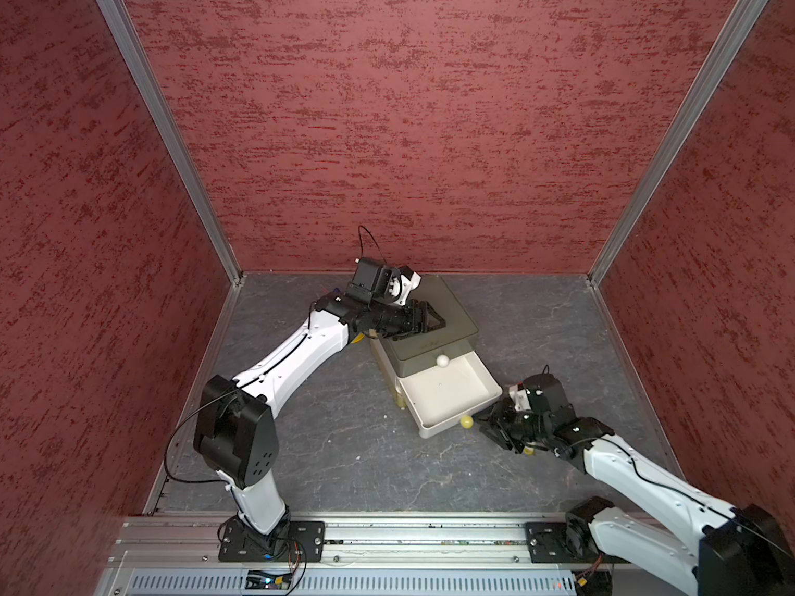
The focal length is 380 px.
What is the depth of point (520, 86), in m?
0.82
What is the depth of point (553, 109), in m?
0.86
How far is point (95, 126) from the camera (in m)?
0.69
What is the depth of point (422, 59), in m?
0.78
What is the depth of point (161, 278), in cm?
88.2
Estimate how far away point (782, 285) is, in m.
0.67
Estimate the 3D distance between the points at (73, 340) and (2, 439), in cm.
17.6
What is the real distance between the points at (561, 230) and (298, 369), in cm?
94.4
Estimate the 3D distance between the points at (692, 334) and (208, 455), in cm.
100.7
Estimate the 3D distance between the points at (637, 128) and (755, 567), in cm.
88.4
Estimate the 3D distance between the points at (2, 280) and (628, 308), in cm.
136.3
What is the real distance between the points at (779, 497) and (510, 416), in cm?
47.3
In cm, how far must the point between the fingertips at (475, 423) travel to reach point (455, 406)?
5.8
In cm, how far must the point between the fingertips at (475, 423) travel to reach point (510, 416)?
10.9
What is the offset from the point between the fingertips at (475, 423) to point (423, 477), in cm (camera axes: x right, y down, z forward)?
-11.6, 12.0, -0.3
